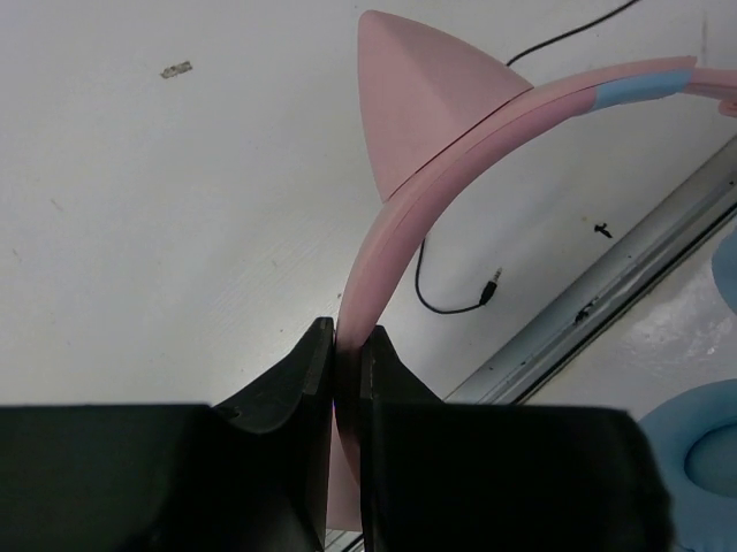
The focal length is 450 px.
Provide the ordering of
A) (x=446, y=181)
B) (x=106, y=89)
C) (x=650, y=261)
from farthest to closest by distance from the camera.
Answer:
(x=106, y=89), (x=650, y=261), (x=446, y=181)

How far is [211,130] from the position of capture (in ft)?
1.354

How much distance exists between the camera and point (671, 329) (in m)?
0.351

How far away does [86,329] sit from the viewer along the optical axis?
16.72 inches

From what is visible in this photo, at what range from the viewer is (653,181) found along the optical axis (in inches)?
14.16

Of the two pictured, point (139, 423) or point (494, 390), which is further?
point (494, 390)

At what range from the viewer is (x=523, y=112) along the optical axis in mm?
106

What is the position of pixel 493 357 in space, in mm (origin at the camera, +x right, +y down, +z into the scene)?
(104, 64, 375)

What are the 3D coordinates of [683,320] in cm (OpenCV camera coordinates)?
(24.5, 3.1, 34.9)

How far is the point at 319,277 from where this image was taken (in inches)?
15.54

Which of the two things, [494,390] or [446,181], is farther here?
[494,390]

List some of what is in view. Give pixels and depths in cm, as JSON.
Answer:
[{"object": "rail", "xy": [622, 276], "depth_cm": 36.2}, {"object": "plug", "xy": [493, 284], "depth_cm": 37.4}, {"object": "pink headband", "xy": [397, 207], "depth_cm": 11.8}, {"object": "table", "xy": [138, 207], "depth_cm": 42.1}]

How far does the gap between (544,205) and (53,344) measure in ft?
1.531

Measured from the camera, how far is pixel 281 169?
402 millimetres

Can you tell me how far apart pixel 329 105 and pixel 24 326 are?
14.23 inches

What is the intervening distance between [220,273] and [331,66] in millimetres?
209

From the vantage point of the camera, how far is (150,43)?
1.391ft

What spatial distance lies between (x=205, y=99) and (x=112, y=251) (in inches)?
6.58
